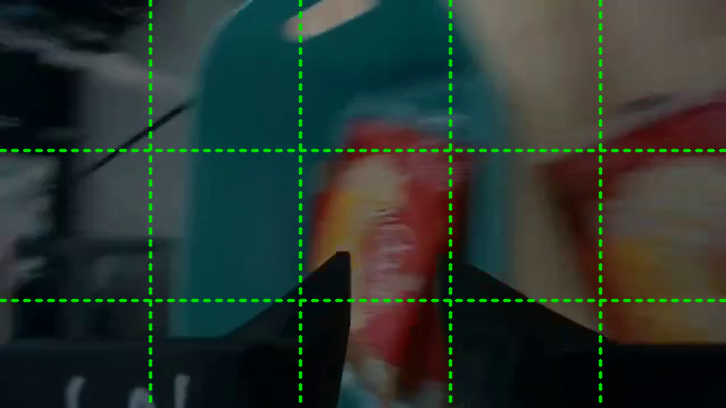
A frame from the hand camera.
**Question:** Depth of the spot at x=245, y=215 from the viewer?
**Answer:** It's 26 centimeters away.

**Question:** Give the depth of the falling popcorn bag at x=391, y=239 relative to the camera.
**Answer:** 20 centimeters.

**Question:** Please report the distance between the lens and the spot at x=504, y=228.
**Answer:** Depth: 21 centimeters.

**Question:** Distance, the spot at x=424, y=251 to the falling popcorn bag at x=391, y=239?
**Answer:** Straight line: 2 centimeters.

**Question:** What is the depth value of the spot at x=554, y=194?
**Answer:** Approximately 20 centimeters.

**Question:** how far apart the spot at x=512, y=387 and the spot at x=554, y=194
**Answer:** My estimate is 16 centimeters.

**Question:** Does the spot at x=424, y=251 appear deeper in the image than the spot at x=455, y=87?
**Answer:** No

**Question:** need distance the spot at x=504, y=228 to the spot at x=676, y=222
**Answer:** It's about 8 centimeters.

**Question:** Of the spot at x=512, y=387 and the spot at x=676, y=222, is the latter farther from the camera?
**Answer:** Yes

